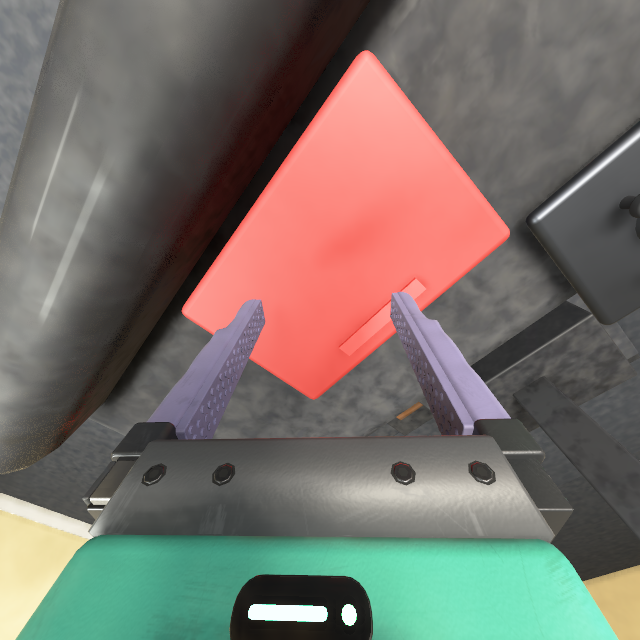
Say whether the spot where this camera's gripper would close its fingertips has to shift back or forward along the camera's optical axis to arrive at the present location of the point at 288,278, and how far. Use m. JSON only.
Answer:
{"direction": "forward", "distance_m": 0.071}

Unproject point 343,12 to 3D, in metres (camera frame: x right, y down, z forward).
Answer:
(0.019, -0.245, 0.209)

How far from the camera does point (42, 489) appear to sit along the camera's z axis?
6.837 feet

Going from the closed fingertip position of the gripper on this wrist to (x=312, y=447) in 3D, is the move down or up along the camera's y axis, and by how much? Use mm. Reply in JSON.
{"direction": "down", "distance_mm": 37}

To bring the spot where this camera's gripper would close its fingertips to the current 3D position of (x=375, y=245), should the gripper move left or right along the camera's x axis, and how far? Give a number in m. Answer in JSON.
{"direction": "right", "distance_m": 0.043}

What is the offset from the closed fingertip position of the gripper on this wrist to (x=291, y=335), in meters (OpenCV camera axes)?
(-0.033, 0.024, 0.099)

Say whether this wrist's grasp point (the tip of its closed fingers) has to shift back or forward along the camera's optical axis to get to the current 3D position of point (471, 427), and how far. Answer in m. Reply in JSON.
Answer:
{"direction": "back", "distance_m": 0.095}

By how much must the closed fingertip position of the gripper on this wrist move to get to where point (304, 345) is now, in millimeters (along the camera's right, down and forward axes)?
(-20, 34, 105)

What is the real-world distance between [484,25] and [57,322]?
494 mm

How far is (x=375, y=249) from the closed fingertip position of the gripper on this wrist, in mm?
89

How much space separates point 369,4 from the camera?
247 mm

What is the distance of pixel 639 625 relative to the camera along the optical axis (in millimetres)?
2324

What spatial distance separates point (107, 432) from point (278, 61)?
229.5cm

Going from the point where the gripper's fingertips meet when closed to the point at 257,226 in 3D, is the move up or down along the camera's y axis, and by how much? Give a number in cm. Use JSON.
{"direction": "up", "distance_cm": 7.0}

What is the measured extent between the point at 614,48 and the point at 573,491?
2820 millimetres

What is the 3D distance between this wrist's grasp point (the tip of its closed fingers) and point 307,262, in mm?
78

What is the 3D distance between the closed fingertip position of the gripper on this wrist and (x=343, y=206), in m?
0.094

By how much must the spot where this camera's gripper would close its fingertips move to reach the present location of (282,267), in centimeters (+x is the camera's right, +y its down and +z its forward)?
(-3.7, -3.9, 6.6)

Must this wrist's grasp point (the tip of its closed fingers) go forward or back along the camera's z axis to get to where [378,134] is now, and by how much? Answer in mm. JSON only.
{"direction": "forward", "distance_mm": 19}

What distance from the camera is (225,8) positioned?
148 mm
